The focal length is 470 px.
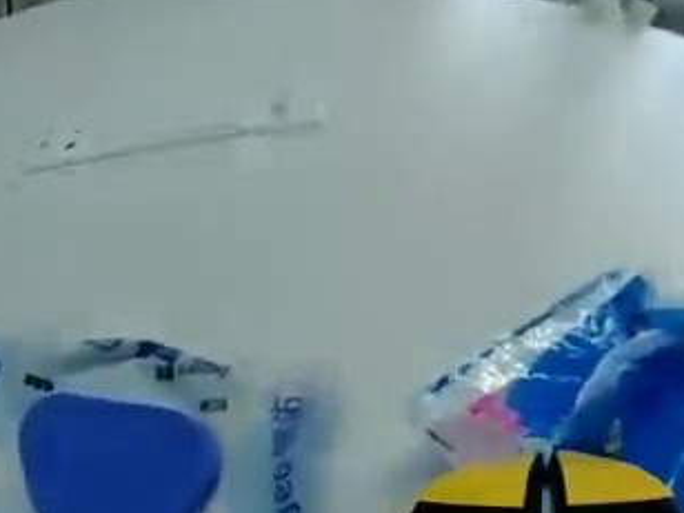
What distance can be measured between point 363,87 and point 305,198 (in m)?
0.187

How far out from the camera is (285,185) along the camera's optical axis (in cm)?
33.4

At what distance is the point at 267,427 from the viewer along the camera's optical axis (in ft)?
0.647

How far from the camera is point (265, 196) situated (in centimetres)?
32.4

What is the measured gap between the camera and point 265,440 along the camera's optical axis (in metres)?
0.193

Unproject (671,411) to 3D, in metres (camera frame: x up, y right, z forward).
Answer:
(-0.063, 0.123, 0.142)

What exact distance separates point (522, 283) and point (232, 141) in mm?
251

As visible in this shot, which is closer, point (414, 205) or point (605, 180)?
point (414, 205)

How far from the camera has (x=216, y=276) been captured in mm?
272

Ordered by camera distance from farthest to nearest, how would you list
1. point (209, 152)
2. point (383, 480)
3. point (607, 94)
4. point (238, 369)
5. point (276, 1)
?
point (276, 1)
point (607, 94)
point (209, 152)
point (238, 369)
point (383, 480)

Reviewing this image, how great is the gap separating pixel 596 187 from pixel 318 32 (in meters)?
0.403

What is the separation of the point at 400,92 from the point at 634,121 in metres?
0.299

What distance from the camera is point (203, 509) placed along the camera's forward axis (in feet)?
0.571

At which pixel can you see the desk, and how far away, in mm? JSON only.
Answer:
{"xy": [351, 218], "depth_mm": 313}

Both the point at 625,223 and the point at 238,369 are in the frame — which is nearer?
the point at 238,369

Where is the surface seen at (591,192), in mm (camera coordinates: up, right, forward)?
(57, 210, 357)

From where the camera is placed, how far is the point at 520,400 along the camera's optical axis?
0.154 m

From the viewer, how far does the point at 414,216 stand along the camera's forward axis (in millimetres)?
317
